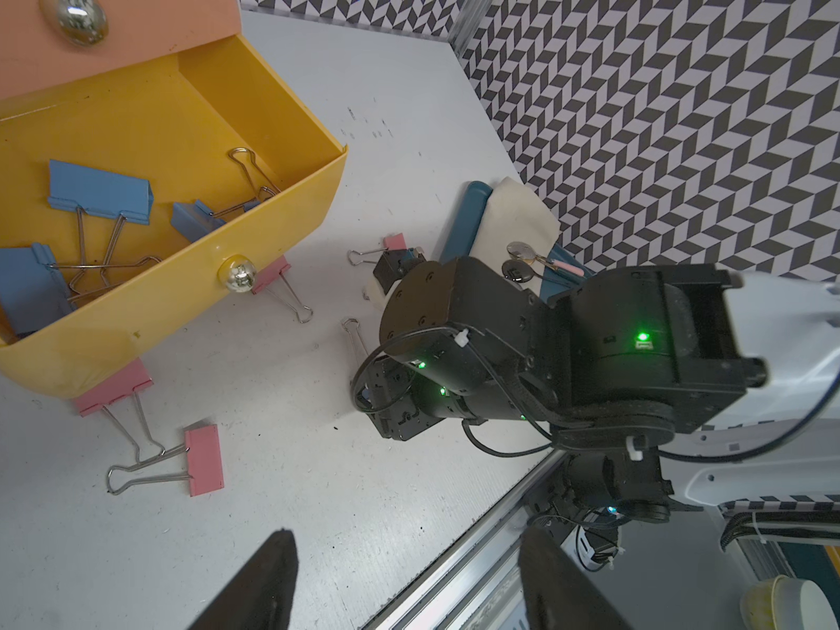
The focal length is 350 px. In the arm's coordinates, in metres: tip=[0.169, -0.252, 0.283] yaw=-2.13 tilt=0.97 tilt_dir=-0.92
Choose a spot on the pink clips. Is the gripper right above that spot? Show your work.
Pink clips: at (205, 461)
Spot straight below the gripper: (256, 515)
Gap right in the image: about -0.049 m
Gap up in the image: about 0.039 m
Image right, in the arm's axes = (cos(yaw), sin(yaw)) = (cos(-2.13), sin(-2.13)) = (-0.531, -0.848)
Image up, in the arm's axes = (-sin(yaw), cos(yaw)) = (0.848, -0.531)
Move = gap right * image right + gap up * image up = -0.049 * (-0.531, -0.848) + 0.039 * (0.848, -0.531) = (0.059, 0.021) m
Target = tip + move = (0.169, -0.252) + (0.059, 0.021) = (0.228, -0.231) m
Length of the move = sqrt(0.059^2 + 0.021^2) = 0.063 m
Lined up (within 0.02 m)? 0.063 >= 0.02, so no
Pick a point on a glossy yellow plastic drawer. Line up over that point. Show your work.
Glossy yellow plastic drawer: at (131, 311)
Spot straight below the gripper: (256, 515)
Gap right in the image: about -0.096 m
Gap up in the image: about 0.092 m
Image right, in the arm's axes = (cos(yaw), sin(yaw)) = (cos(-2.13), sin(-2.13)) = (-0.531, -0.848)
Image up, in the arm's axes = (-sin(yaw), cos(yaw)) = (0.848, -0.531)
Move = gap right * image right + gap up * image up = -0.096 * (-0.531, -0.848) + 0.092 * (0.848, -0.531) = (0.129, 0.033) m
Target = tip + move = (0.169, -0.252) + (0.129, 0.033) = (0.298, -0.219) m
Length of the move = sqrt(0.129^2 + 0.033^2) = 0.133 m
Lined up to begin with (within 0.02 m)? 0.133 >= 0.02, so no
